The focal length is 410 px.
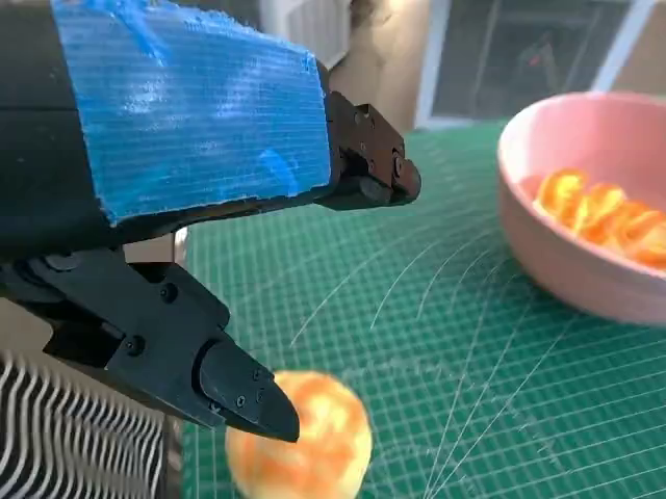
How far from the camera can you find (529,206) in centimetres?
24.4

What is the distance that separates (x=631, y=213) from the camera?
27.5 cm

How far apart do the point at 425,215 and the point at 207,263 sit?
191 millimetres

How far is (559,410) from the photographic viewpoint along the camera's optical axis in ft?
0.81

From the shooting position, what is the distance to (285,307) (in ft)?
0.99

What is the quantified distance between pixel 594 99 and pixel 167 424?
39.3 centimetres

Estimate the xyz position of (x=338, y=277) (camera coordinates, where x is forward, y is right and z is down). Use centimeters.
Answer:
(31.9, 0.5, 1.9)

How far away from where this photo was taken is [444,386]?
25.9 centimetres

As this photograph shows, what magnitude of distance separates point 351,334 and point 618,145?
273 mm

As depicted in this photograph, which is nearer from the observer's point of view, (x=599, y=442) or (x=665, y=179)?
(x=599, y=442)

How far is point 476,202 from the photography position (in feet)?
1.22

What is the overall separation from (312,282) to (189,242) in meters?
0.12

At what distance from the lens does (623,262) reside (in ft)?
0.68

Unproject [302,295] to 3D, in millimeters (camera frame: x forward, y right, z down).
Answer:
(308, -22, 33)

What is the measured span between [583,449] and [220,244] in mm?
291

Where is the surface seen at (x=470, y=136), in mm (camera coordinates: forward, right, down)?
(444, 152, -126)

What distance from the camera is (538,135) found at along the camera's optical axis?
32.3cm

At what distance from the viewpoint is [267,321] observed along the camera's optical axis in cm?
29.4

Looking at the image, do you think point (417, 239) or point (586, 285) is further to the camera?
point (417, 239)

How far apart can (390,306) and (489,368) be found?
78mm
